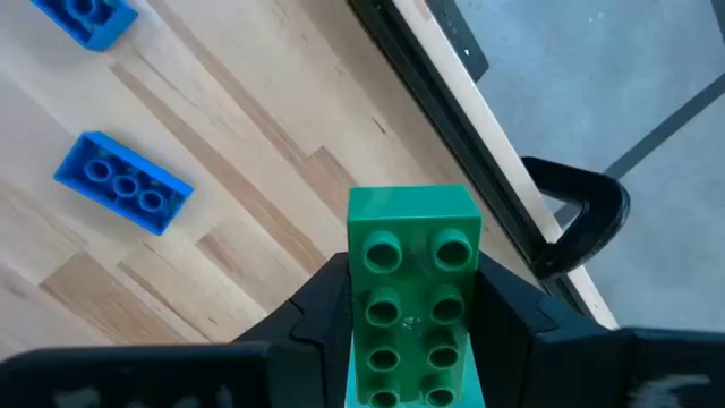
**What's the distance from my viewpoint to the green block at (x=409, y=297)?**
0.091 m

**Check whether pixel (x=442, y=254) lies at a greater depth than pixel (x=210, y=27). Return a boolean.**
false

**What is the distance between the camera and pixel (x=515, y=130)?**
1.219 m

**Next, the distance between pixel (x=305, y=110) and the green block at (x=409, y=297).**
0.188 m

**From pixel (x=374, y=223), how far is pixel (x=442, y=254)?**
0.018 m

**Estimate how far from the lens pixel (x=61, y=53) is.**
0.209 m

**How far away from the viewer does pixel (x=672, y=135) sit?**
1.373 m

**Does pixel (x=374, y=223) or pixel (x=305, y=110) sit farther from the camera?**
pixel (x=305, y=110)

